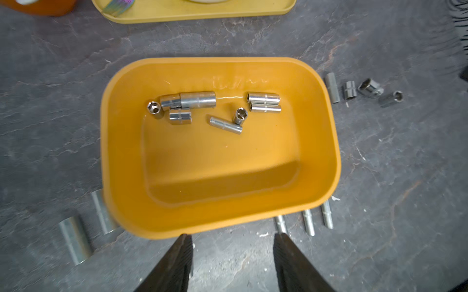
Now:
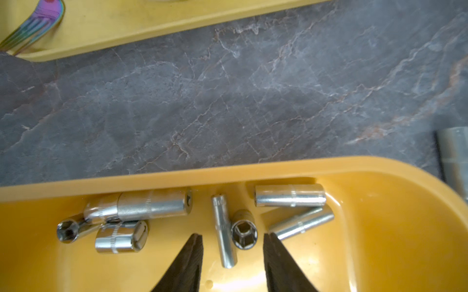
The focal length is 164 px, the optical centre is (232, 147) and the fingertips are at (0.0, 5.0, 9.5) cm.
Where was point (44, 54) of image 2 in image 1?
[126, 20]
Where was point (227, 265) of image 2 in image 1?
[237, 130]
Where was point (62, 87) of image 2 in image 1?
[133, 40]
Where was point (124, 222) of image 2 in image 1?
[182, 109]
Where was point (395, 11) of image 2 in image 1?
[305, 24]
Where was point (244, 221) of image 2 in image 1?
[244, 107]
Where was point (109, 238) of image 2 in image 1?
[177, 113]
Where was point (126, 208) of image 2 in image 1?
[185, 99]
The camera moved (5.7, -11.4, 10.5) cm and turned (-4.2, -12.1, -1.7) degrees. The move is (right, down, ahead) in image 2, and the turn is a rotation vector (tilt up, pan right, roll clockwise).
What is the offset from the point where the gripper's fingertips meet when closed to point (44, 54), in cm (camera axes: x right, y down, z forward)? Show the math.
Same point in image 1: (126, 20)
Lens distortion: small
With the camera's turn undone = (126, 20) rotated by (4.2, 12.1, 1.7) degrees = (169, 12)
Disparity in x = 169 - 44 = 125 px
Pixels from centre = 169 - 232 = -63 px
Depth = (focal length · move right - pixels from centre · move ahead) / disparity = (164 · 5.7 - (-63) · 10.5) / 125 = (934.8 - (-661.5)) / 125 = 1596.3 / 125 = 12.8 cm
Right of the camera ≈ -14.7 cm
Down from the camera ≈ -6.9 cm
Offset = (right, down, depth) - fingertips = (-14.7, -6.9, 12.8) - (0.0, 5.0, 9.5) = (-14.7, -11.9, 3.3) cm
Between the fingers? no
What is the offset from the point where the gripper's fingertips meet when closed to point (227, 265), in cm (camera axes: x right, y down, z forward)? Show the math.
Same point in image 1: (237, 130)
Lens distortion: small
With the camera's turn undone = (237, 130) rotated by (4.2, 12.1, 1.7) degrees = (273, 118)
Disparity in y = 118 - 265 = -147 px
Pixels from centre = 118 - 147 = -29 px
Depth = (focal length · move down - pixels from centre · move ahead) / disparity = (164 · (-11.4) - (-29) · 10.5) / (-147) = (-1869.6 - (-304.5)) / (-147) = -1565.1 / (-147) = 10.6 cm
Right of the camera ≈ -0.3 cm
Down from the camera ≈ 7.1 cm
Offset = (right, down, depth) - fingertips = (-0.3, 7.1, 10.6) - (0.0, 5.0, 9.5) = (-0.3, 2.1, 1.1) cm
Between the fingers? no
